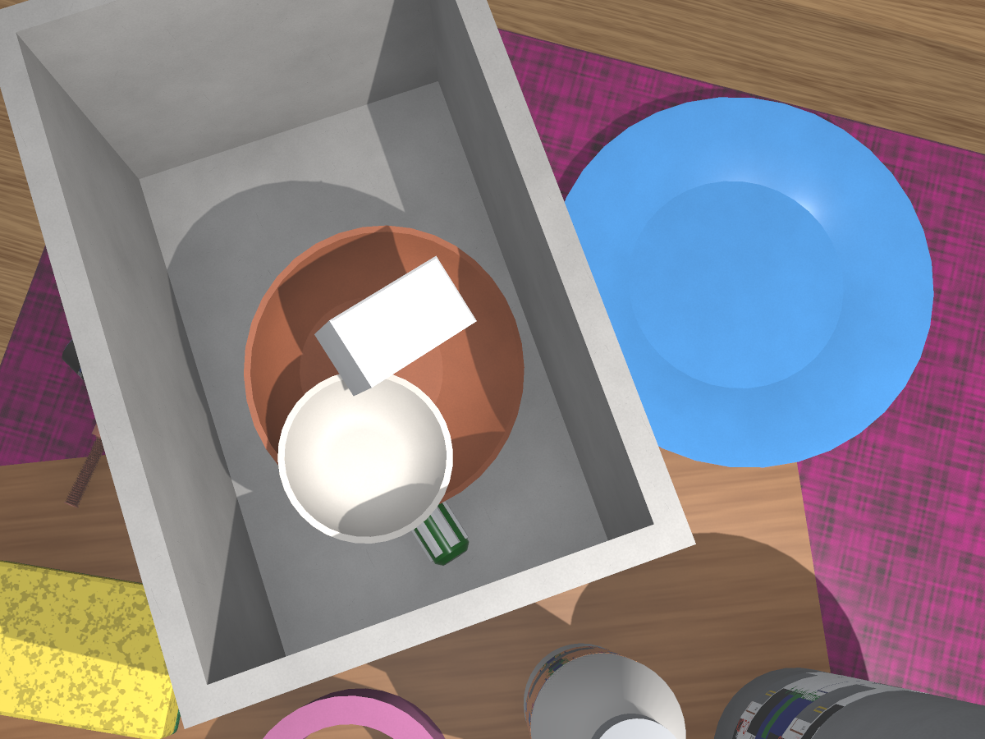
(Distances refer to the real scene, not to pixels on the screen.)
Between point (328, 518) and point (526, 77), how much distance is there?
0.927 ft

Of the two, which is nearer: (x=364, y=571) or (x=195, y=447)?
(x=195, y=447)

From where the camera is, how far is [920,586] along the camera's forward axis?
23.35 inches

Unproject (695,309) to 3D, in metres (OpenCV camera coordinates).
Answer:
(0.110, -0.033, 0.618)

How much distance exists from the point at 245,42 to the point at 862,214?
336mm

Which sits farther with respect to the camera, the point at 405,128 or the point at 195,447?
the point at 405,128

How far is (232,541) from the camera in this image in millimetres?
550

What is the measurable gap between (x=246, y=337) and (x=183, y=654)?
231mm

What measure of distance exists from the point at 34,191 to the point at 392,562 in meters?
0.26

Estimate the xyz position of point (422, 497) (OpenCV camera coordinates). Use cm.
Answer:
(-3.3, 6.0, 53.4)

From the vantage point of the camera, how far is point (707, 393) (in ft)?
1.99

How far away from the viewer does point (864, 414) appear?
59.4 cm

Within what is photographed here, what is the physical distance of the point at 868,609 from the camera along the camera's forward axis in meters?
0.59

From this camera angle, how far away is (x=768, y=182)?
2.072 ft

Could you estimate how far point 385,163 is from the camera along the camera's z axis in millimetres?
636

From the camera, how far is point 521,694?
1.910ft

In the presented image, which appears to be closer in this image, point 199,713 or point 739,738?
point 199,713
